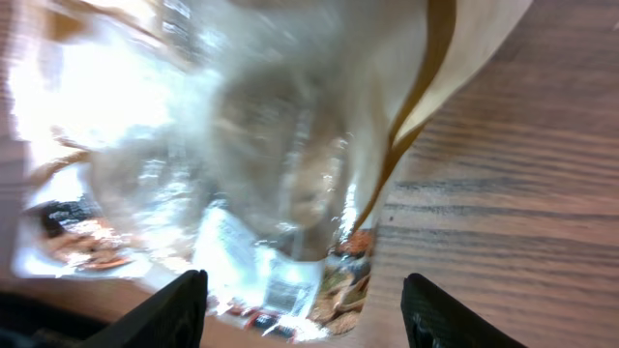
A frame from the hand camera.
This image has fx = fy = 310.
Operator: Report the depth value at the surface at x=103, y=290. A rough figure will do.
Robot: 0.23 meters
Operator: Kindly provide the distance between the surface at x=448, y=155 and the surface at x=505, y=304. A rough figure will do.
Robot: 0.08 meters
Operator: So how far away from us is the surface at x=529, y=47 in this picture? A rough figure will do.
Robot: 0.08 meters
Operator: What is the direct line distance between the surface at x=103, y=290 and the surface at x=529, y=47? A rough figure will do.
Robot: 0.28 meters
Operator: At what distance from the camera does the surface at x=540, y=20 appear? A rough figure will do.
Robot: 0.07 meters
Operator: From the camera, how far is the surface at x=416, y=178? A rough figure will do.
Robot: 0.11 meters
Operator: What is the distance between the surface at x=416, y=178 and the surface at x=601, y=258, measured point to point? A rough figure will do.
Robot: 0.07 meters
